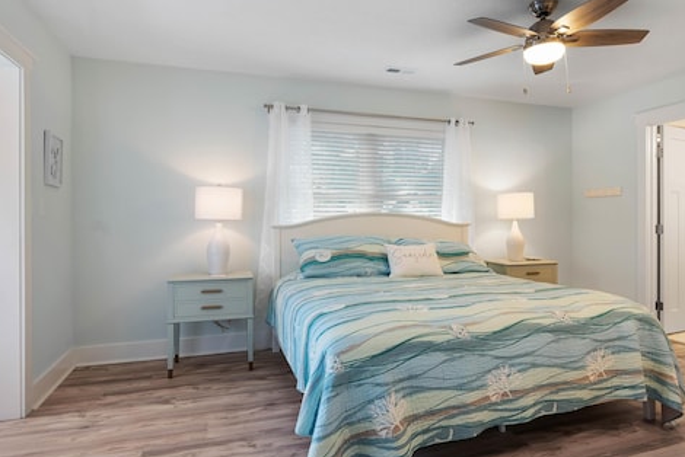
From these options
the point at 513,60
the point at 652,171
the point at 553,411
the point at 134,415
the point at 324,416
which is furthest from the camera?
the point at 652,171

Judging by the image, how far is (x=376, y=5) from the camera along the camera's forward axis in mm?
2471

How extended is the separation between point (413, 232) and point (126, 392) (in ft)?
8.40

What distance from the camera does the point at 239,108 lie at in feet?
12.4

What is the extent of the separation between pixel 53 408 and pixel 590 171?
506cm

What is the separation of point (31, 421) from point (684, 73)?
17.6ft

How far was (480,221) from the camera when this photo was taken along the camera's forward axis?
4.41 metres

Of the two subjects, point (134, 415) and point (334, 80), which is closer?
point (134, 415)

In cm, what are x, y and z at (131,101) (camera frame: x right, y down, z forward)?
(-171, -105, 357)

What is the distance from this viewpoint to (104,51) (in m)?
3.34

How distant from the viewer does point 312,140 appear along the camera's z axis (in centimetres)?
390

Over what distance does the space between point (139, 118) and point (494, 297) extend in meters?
3.09

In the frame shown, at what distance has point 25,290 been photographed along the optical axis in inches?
102

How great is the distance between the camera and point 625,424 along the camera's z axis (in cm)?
230

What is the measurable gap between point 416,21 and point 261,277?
2.35 meters

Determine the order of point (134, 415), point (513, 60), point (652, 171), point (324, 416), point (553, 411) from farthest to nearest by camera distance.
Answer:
point (652, 171) > point (513, 60) > point (134, 415) > point (553, 411) > point (324, 416)

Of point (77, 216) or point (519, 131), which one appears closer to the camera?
point (77, 216)

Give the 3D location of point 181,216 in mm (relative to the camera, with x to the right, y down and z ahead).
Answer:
(-1344, -114, 3697)

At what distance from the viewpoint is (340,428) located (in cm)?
173

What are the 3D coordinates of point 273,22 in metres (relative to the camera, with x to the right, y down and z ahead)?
(-0.45, -1.35, 2.75)

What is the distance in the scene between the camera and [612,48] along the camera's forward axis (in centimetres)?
299

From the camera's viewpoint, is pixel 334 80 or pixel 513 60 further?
pixel 334 80

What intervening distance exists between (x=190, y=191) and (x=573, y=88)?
369 cm
